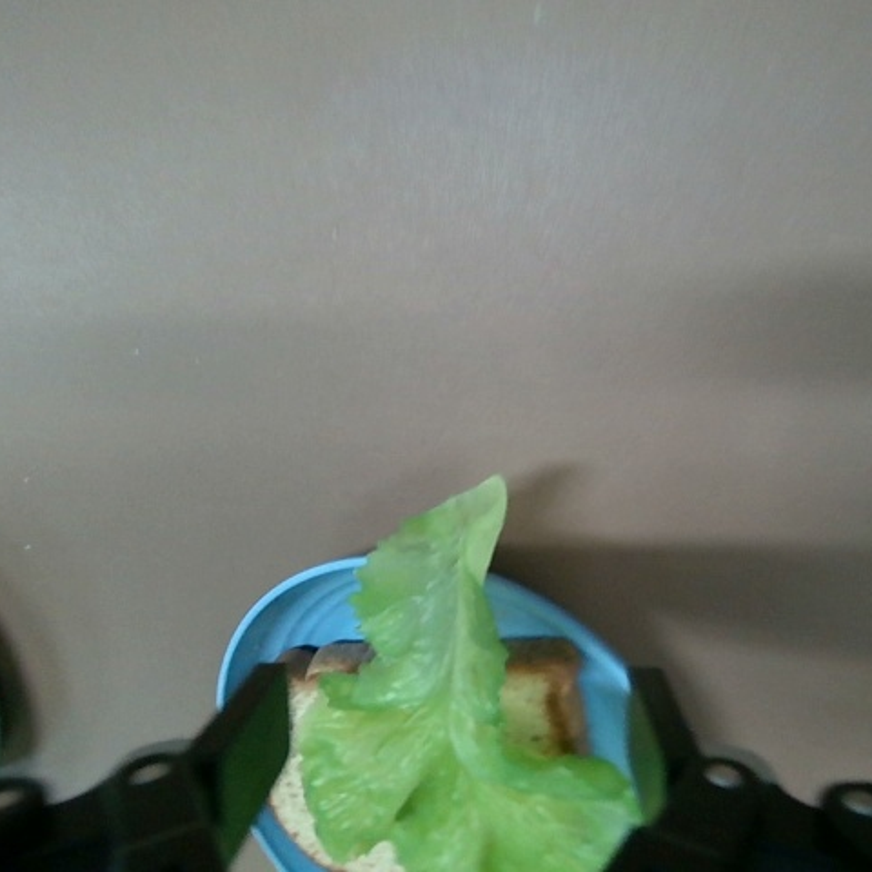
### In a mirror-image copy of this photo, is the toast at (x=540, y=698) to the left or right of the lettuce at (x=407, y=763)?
left

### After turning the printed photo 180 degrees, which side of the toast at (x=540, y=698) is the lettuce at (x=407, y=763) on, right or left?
right

